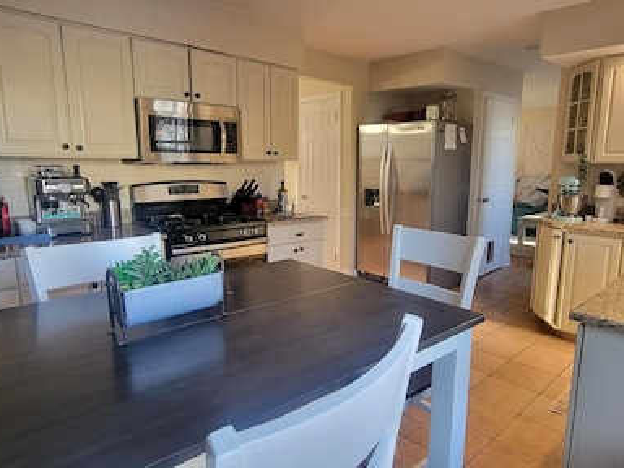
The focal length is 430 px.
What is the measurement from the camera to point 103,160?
2916mm

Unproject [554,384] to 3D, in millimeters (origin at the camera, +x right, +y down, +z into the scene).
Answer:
(1391, 860, 2401)

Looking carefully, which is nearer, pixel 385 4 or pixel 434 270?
pixel 385 4

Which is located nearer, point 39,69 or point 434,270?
point 39,69

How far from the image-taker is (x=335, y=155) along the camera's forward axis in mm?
4510

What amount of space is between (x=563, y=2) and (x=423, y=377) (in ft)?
8.77

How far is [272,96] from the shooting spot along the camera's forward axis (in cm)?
341

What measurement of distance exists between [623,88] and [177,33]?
3.00 metres

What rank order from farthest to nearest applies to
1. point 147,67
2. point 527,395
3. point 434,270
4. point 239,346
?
1. point 434,270
2. point 147,67
3. point 527,395
4. point 239,346

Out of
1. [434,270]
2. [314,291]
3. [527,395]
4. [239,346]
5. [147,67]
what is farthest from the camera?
[434,270]

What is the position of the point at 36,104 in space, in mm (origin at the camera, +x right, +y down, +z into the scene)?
(-1543, -725, 2463)

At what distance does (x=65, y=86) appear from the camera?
2.54 m

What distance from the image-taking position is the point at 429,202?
3.98m

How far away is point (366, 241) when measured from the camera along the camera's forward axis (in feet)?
14.7

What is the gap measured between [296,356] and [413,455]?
47.5 inches

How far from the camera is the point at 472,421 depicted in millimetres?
2077

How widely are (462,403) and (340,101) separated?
12.2ft

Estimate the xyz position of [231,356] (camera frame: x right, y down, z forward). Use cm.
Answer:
(-18, 28, 97)

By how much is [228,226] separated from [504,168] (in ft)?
10.8

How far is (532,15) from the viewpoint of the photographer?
9.78ft

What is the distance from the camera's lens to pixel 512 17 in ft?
9.89

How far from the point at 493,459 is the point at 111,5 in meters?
3.15
